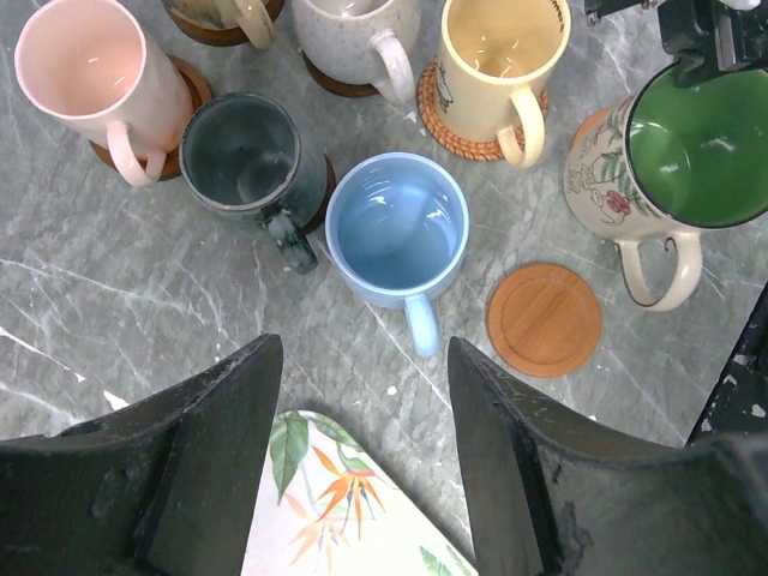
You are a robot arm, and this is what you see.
1. Would pulling the ghost-print mug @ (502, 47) toward the dark grey cup mean dragging it to the right in the image?
(A) no
(B) yes
A
2. If the dark grey cup is dragged toward the ghost-print mug, which side of the dark grey cup trails, left or right?
(A) right
(B) left
B
